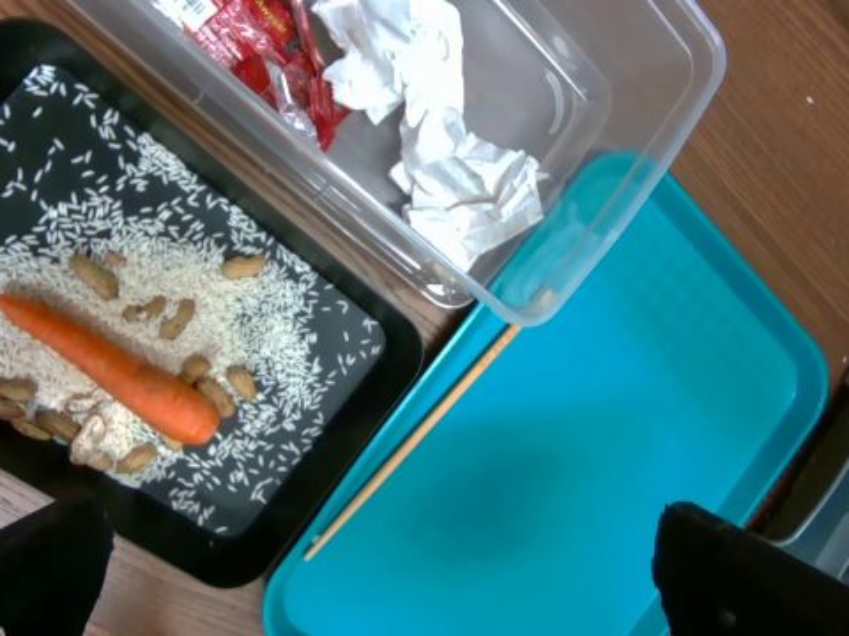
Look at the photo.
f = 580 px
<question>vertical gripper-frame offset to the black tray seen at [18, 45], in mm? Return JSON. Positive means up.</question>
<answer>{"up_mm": 71}</answer>
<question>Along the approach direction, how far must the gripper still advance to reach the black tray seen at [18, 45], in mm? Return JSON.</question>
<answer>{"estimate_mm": 241}</answer>
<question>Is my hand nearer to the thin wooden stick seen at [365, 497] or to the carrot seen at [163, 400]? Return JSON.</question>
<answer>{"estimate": "carrot"}</answer>
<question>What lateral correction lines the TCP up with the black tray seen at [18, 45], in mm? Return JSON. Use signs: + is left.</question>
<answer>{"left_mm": 181}</answer>
